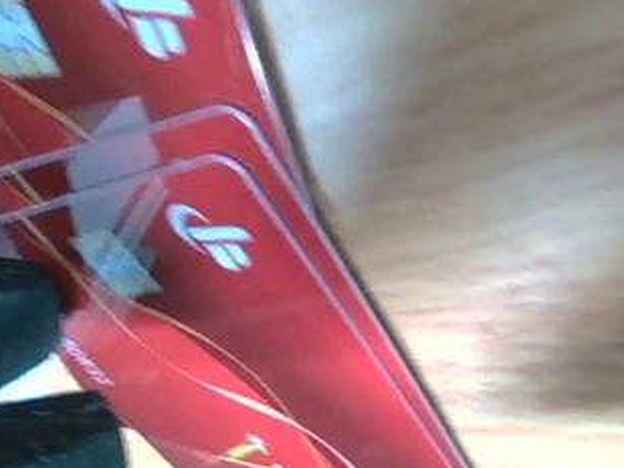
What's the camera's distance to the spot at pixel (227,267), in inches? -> Roughly 3.9in.
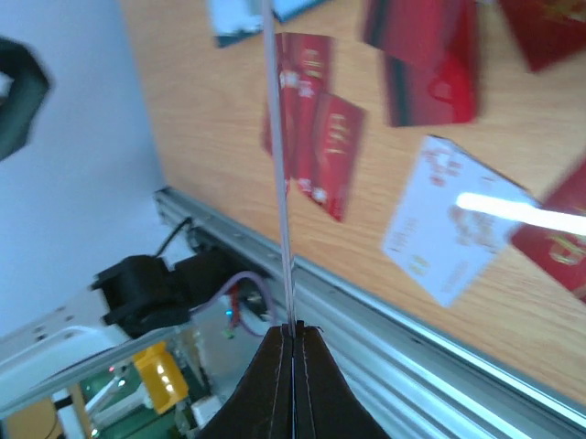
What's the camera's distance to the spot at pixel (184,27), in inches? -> Roughly 14.9in.
